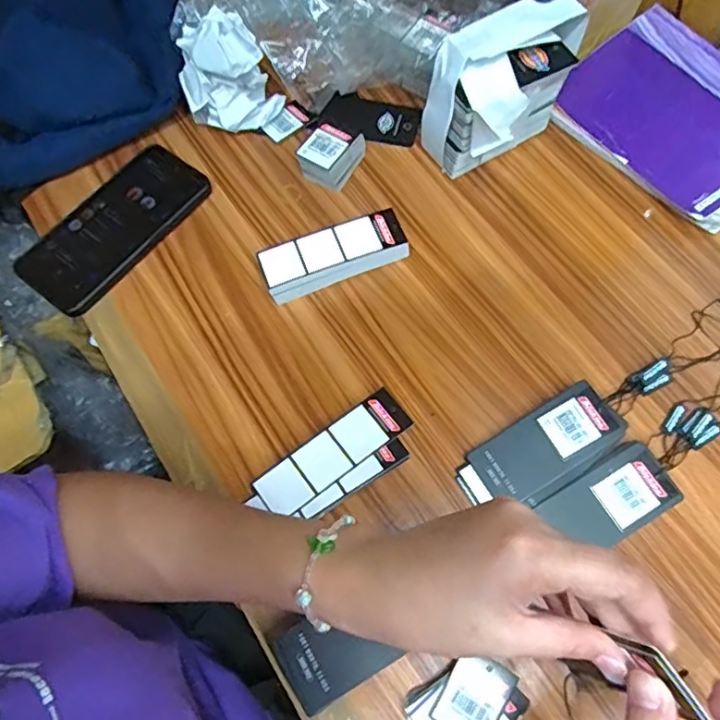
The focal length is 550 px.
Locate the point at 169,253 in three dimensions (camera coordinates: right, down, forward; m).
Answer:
(-0.166, -0.092, 0.498)

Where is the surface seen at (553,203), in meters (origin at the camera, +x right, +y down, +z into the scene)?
(0.179, -0.143, 0.511)

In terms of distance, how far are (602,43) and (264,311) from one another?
1.395 ft

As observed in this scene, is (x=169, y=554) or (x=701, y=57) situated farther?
(x=701, y=57)

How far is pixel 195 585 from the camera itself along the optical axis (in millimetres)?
283

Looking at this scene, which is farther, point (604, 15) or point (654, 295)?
point (604, 15)

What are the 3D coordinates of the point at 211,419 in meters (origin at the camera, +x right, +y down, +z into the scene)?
(-0.117, 0.048, 0.441)

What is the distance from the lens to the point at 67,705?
216 mm

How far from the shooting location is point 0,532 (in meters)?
0.276

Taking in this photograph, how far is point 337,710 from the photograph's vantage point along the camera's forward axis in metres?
0.345

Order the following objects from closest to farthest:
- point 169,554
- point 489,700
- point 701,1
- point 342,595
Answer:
point 342,595
point 169,554
point 489,700
point 701,1

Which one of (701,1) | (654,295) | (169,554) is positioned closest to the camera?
(169,554)

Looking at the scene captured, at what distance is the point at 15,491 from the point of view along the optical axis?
296 mm

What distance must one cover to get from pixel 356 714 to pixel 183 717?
0.435ft

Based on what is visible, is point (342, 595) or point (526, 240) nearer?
point (342, 595)

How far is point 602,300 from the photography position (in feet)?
1.522

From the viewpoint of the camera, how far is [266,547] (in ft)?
0.874

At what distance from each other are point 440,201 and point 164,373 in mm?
285

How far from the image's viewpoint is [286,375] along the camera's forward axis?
1.477ft

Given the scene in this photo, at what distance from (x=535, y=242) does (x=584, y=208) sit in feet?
0.198

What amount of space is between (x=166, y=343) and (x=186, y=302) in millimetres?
38

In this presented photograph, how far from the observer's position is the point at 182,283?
1.590 ft

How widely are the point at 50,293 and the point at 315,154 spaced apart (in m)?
0.256
